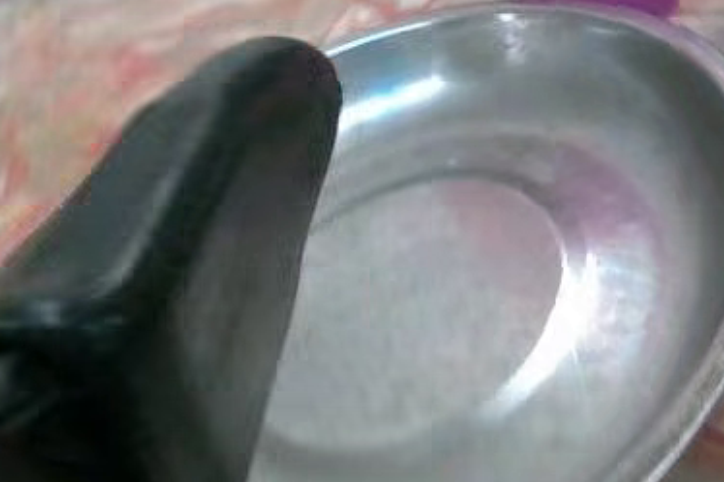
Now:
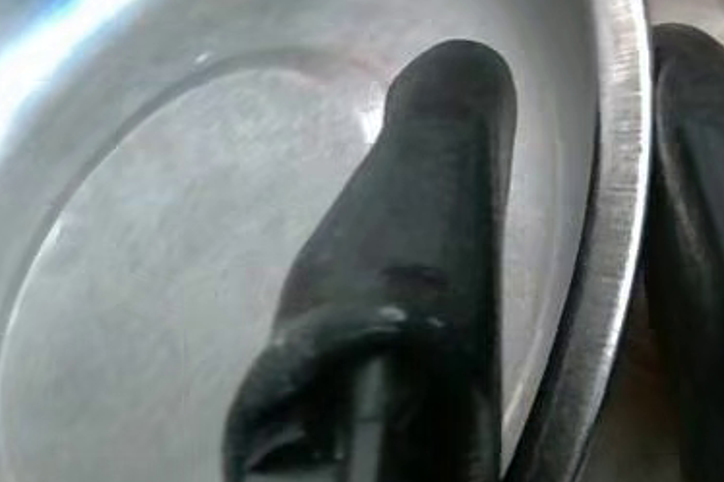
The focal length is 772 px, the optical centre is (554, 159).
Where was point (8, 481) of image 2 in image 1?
hidden
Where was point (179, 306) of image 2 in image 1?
[393, 335]
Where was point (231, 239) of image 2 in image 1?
[440, 296]
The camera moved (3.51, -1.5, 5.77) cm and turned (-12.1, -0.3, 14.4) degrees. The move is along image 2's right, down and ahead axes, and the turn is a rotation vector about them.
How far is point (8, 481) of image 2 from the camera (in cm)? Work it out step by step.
Match in image 1: hidden, so can't triangulate
Estimated depth ≈ 13.4 cm
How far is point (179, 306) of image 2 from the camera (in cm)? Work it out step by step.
Match in image 1: (393, 335)
Lens distortion: small
Without the rotation = (393, 335) rotated by (12.1, 0.3, -14.4) degrees = (429, 203)
Shift in x = 429 - 179 = 250 px
Pixels from centre = 429 - 554 = -125 px
Depth = (focal length × move right - pixels from centre × move ahead) / shift = (772 × 3.51 - (-125) × 5.77) / 250 = (2709.72 - (-721.25)) / 250 = 3430.97 / 250 = 13.7 cm
